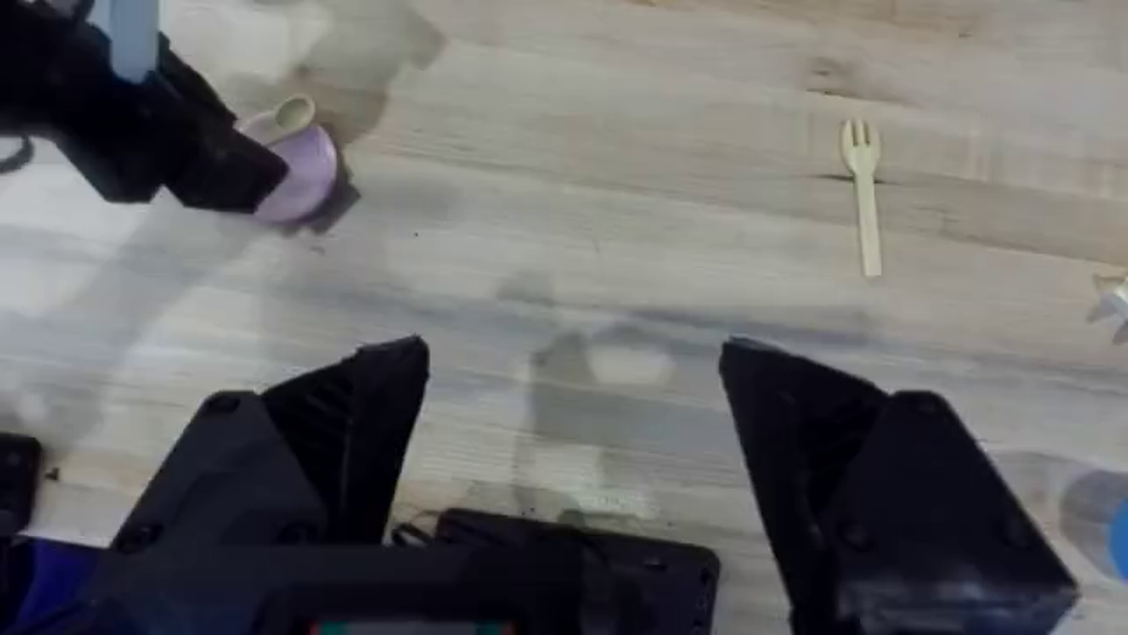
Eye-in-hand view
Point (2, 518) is 0.023 metres above the table.
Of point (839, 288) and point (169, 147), point (839, 288) is lower.
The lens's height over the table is 0.466 metres.
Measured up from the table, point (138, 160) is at 0.158 metres.
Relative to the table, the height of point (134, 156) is 0.160 metres.
